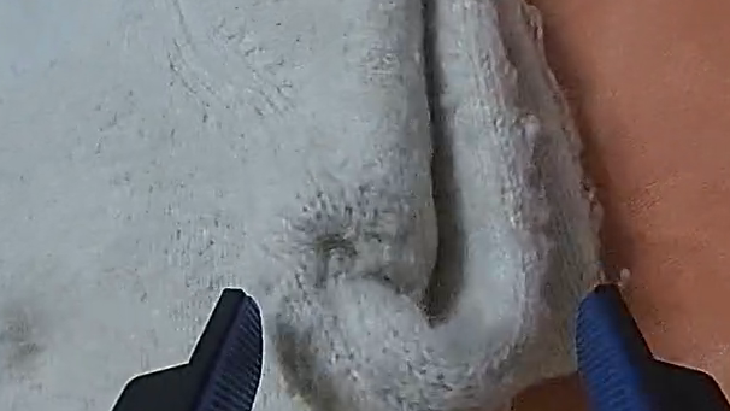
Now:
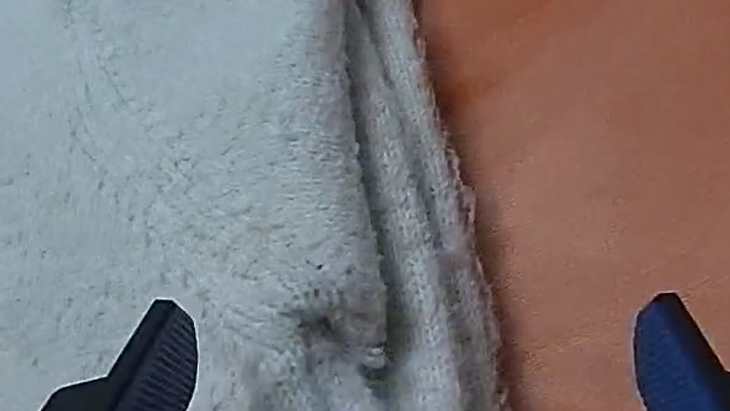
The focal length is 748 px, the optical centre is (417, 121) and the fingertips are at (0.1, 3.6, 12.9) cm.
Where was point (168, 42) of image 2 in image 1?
out of view
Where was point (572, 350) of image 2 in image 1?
[676, 186]
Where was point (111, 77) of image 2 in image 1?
[204, 4]
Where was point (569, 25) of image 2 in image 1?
out of view
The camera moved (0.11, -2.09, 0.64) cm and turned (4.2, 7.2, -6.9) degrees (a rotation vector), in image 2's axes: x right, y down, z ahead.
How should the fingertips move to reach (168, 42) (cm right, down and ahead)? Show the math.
Same point in image 1: out of view, so can't triangulate
Depth by eye ≈ 19.8 cm
Right of the camera ≈ -6.9 cm
Down from the camera ≈ -2.2 cm
Offset = (right, down, depth) − fingertips = (-6.9, -2.2, 19.8) − (0.1, 3.6, 12.9) = (-7.0, -5.8, 6.9) cm
Would the fingertips close on that exact spot? no
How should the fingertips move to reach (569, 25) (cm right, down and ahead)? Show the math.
Same point in image 1: out of view, so can't triangulate
Depth by eye ≈ 22.2 cm
Right of the camera = (x − centre x) × depth ÷ focal length = (569 − 417) × 22.2 ÷ 748 = 4.5 cm
Down from the camera = (y − centre y) × depth ÷ focal length = (25 − 121) × 22.2 ÷ 748 = -2.8 cm
Offset = (right, down, depth) − fingertips = (4.5, -2.8, 22.2) − (0.1, 3.6, 12.9) = (4.4, -6.4, 9.3) cm
Would the fingertips close on that exact spot? no
